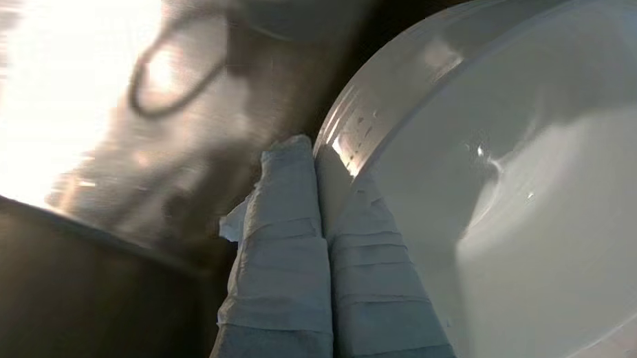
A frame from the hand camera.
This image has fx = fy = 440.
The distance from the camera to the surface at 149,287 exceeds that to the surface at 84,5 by 2.5 inches.
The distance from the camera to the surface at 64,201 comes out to 14.2 inches.
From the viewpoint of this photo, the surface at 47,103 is 13.0 inches away.
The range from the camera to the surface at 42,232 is 13.9 inches.
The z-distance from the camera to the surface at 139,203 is 15.0 inches.
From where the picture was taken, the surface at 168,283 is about 15.3 inches away.
